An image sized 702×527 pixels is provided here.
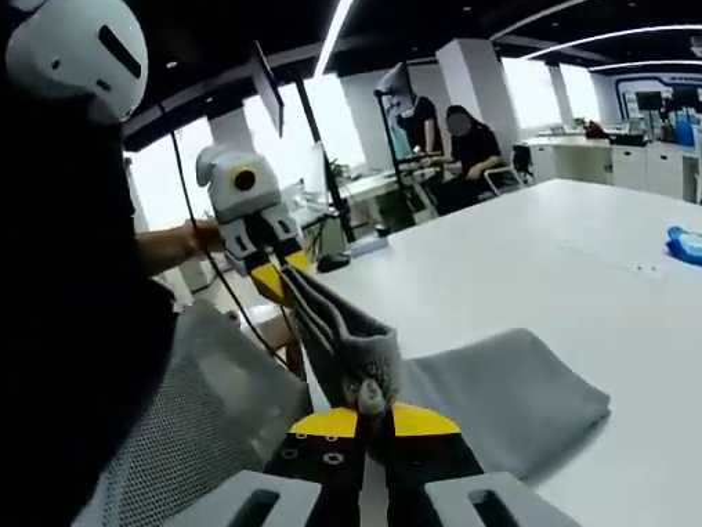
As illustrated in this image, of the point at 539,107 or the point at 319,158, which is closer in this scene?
the point at 319,158

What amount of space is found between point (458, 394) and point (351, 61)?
17.465 feet

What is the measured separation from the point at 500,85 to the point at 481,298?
4.877m

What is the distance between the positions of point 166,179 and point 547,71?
7.738m

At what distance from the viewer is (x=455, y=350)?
1.195 ft

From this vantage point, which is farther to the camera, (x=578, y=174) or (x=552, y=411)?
(x=578, y=174)

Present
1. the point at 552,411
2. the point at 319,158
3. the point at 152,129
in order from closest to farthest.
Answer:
the point at 552,411
the point at 319,158
the point at 152,129

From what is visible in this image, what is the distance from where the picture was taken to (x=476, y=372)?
31.4 cm

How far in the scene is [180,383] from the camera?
0.769ft

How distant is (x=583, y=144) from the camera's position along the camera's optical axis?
2149mm

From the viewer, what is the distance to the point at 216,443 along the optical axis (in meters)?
0.211

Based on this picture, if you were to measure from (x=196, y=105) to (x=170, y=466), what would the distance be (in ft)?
16.474

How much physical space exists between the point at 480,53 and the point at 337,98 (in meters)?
2.532

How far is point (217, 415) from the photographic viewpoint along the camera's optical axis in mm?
241

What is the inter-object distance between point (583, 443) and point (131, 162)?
578.3cm

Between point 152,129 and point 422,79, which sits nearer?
point 152,129

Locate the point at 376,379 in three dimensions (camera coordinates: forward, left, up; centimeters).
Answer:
(10.7, -1.0, -4.5)

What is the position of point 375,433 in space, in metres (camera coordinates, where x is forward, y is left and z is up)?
(0.095, -0.008, -0.063)

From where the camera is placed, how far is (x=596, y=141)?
7.267ft

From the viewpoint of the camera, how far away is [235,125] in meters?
4.232

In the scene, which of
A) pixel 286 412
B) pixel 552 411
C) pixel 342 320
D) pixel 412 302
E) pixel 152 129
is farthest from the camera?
pixel 152 129

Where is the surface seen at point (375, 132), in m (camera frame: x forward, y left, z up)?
(4.713, -0.398, 2.284)

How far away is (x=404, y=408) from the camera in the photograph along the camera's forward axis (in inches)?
3.91
